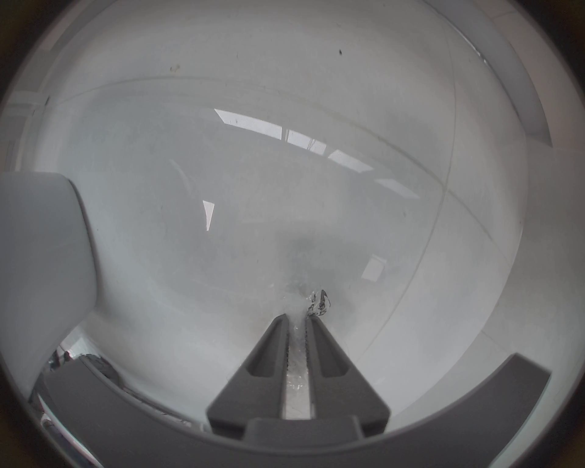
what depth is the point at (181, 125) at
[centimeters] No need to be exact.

Approximately 8 cm.

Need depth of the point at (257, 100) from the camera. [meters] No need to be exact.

Estimated at 0.08 m.

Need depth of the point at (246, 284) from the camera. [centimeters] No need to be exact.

Roughly 11 cm.

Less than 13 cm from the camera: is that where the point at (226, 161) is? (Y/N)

Y

